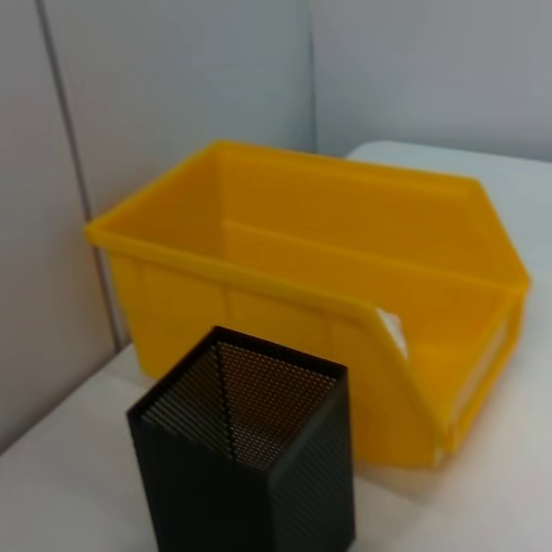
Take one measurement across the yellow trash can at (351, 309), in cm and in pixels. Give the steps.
True span ≈ 24.2 cm
Opposite edges: (113, 273), (517, 335)
Span in the image = √((517 − 113)² + (335 − 273)²) = 409 px
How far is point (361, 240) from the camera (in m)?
0.497
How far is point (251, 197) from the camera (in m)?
0.533
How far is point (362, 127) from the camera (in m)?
0.827
